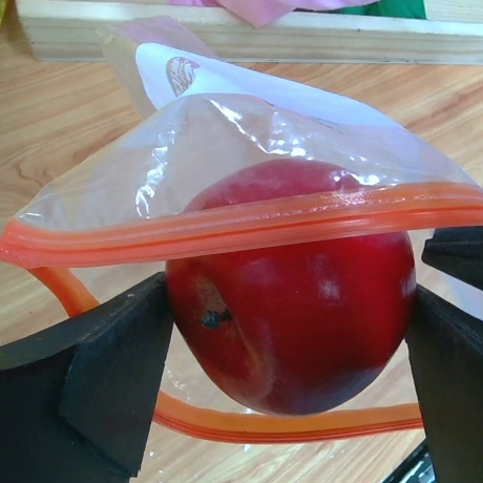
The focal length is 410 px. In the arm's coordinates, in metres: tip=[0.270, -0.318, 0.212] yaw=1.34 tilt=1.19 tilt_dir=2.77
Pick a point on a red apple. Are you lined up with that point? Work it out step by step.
Red apple: pixel (292, 328)
Going straight down, the gripper lands at: (288, 288)
Error right in the image ~ -0.013 m
Error up in the image ~ -0.018 m
Image right, in the arm's axes = (cos(yaw), sin(yaw)) = (cos(1.34), sin(1.34)) = (0.229, 0.973)
Image up, in the arm's axes = (-sin(yaw), cos(yaw)) = (-0.973, 0.229)
Move = error right * image right + error up * image up = -0.013 * (0.229, 0.973) + (-0.018) * (-0.973, 0.229) = (0.015, -0.017) m
Target = tip + move = (0.270, -0.318) + (0.015, -0.017) = (0.285, -0.335) m
Length of the move = sqrt(0.015**2 + (-0.017)**2) = 0.023 m
Lined up (within 0.02 m)? 0.023 >= 0.02, so no
